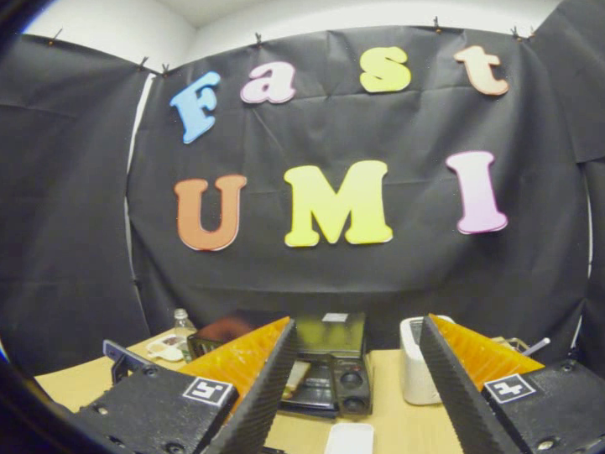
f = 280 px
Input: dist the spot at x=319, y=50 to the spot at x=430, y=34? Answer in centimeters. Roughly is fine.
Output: About 51 cm
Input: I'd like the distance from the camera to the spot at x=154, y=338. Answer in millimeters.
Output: About 777 mm
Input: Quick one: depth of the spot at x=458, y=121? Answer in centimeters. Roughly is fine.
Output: About 75 cm
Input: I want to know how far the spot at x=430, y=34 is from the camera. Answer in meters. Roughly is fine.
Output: About 0.79 m
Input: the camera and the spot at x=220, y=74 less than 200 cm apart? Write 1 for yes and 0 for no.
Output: 1
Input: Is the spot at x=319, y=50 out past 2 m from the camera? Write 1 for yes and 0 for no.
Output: 0
